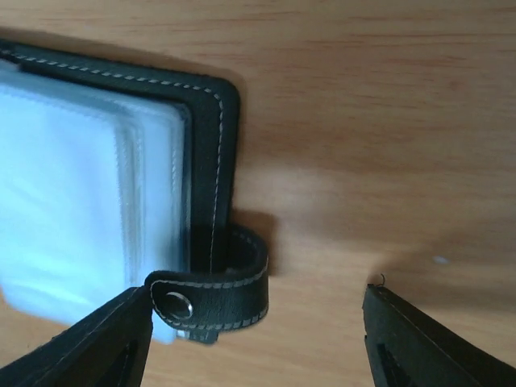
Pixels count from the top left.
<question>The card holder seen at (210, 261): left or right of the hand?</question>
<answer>Left.</answer>
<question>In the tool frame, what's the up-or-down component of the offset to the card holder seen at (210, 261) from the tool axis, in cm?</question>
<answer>Up 1.0 centimeters.</answer>
